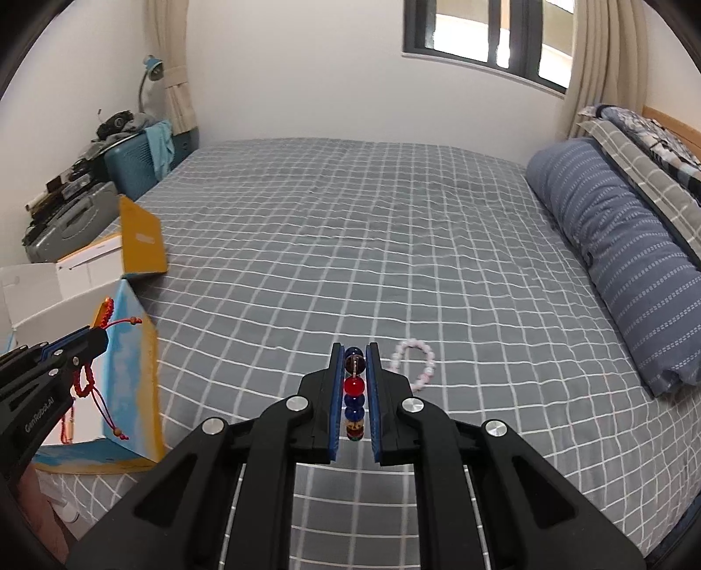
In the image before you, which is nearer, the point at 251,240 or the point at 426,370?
the point at 426,370

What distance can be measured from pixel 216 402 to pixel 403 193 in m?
0.697

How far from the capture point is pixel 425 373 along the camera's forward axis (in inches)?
12.55

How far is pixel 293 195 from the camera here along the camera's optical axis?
2.386ft

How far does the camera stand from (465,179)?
2.647 ft

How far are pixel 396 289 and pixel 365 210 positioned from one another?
0.945 feet

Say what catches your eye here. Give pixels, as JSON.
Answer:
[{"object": "pale pink bracelet", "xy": [416, 364]}, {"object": "multicoloured bead bracelet", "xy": [354, 394]}]

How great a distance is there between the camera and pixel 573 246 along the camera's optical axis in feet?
1.930

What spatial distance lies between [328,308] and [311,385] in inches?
13.03

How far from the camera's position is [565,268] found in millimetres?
520

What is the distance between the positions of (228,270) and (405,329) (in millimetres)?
343

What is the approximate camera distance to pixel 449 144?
3.129 ft

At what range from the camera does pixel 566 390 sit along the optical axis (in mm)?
283

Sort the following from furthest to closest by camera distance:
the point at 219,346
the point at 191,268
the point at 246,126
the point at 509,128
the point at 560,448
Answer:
the point at 246,126 > the point at 509,128 > the point at 191,268 > the point at 219,346 > the point at 560,448

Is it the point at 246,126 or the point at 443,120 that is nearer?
the point at 443,120

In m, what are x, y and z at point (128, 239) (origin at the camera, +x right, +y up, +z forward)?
(-0.346, 0.069, 0.292)

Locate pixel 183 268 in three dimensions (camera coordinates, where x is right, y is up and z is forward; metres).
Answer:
(-0.365, 0.036, 0.481)

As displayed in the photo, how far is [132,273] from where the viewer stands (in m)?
0.300
